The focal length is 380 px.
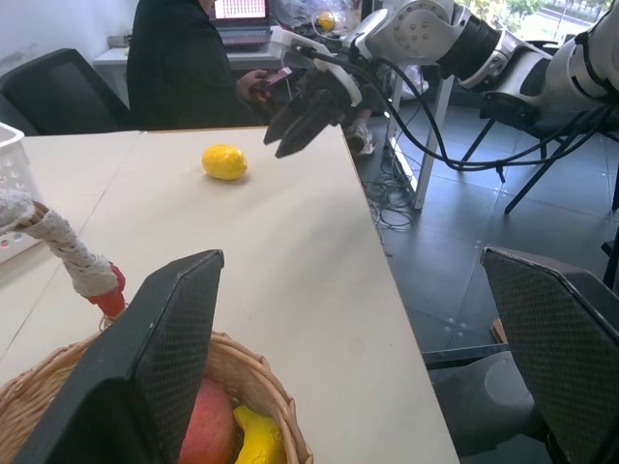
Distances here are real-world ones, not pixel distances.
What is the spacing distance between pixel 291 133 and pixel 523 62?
0.228 meters

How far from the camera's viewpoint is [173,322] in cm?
6.7

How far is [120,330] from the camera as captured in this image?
6.2 cm

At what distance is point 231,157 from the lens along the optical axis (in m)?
0.568

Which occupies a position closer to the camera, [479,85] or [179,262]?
[179,262]

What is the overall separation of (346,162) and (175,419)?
1.971 ft

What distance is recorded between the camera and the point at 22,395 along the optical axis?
0.241 m

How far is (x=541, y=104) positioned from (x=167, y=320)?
393 mm

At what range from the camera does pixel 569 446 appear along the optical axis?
0.219 feet

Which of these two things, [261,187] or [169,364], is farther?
[261,187]

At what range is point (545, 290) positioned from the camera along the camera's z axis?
7.6 cm

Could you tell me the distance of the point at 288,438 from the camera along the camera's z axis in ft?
0.699

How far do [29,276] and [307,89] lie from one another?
1.265 ft

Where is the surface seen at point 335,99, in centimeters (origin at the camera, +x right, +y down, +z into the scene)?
(2.5, -13.2, 37.6)

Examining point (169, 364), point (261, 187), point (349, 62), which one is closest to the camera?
point (169, 364)

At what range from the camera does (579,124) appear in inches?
13.76

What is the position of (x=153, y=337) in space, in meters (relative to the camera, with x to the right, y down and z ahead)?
(-0.025, 0.017, 0.061)
